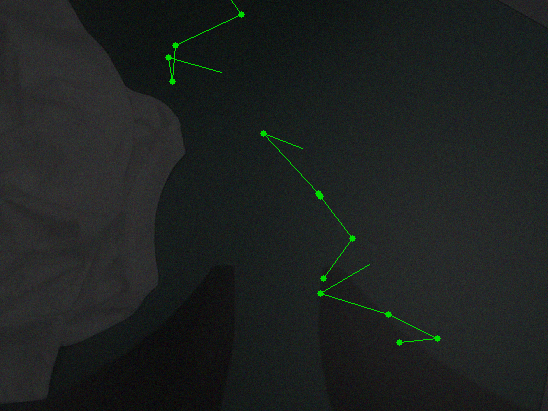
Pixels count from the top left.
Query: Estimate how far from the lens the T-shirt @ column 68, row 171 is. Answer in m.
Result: Around 0.344m.
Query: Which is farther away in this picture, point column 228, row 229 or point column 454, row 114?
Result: Point column 454, row 114 is further away.
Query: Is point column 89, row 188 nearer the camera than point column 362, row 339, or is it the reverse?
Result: Should be point column 362, row 339.
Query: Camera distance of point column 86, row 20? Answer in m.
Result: Maybe 0.432m.
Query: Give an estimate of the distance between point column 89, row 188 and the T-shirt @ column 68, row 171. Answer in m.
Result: Close to 0.021m.
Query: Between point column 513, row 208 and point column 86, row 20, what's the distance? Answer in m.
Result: It's about 0.496m.
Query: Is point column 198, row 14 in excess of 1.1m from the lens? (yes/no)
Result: No.
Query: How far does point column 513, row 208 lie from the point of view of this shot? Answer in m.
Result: It's about 0.475m away.
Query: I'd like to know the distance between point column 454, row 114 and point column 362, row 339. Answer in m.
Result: 0.471m
